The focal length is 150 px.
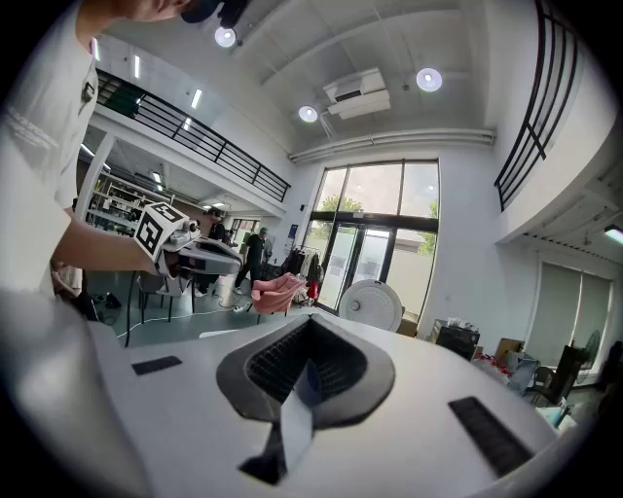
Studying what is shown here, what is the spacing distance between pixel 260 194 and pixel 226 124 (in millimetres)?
2301

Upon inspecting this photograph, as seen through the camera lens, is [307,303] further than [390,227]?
Yes

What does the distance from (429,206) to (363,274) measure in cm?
222.2

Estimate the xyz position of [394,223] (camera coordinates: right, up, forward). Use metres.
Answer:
(1.922, 0.461, 3.152)

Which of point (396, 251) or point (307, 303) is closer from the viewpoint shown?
point (396, 251)

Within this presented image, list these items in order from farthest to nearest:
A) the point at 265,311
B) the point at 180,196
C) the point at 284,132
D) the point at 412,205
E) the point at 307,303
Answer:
the point at 180,196 → the point at 284,132 → the point at 307,303 → the point at 412,205 → the point at 265,311

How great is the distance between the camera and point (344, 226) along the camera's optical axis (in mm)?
3964

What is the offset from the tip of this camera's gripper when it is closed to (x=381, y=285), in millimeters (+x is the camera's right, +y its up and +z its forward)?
(298, -127, 468)

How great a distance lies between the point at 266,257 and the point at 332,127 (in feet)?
14.707

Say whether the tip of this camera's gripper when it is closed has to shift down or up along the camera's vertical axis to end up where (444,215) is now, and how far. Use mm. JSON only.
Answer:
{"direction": "up", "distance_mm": 611}

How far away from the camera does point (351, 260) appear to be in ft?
11.753

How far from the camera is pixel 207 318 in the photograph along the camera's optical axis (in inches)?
67.31

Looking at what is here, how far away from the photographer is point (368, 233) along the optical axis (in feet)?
11.590

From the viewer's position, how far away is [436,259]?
7.543ft

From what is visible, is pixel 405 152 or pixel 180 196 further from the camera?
pixel 180 196

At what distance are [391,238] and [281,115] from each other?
512.9 cm

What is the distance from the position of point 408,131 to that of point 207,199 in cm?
723.4

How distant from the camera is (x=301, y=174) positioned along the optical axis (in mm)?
5057

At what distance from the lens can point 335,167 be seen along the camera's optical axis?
182.88 inches

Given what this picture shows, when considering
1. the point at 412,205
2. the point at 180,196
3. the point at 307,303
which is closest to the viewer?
the point at 412,205

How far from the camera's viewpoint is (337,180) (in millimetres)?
4487

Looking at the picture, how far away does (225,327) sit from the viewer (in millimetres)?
1686

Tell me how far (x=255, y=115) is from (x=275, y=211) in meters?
3.180

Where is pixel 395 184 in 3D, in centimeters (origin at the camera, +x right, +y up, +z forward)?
(216.3, 152.5, 336.9)

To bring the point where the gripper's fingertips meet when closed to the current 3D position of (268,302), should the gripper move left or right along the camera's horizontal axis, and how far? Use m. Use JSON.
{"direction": "left", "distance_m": 0.641}

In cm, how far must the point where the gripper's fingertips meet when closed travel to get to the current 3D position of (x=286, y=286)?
248.1

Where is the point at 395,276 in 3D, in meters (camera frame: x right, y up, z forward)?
(1.801, -0.732, 2.886)
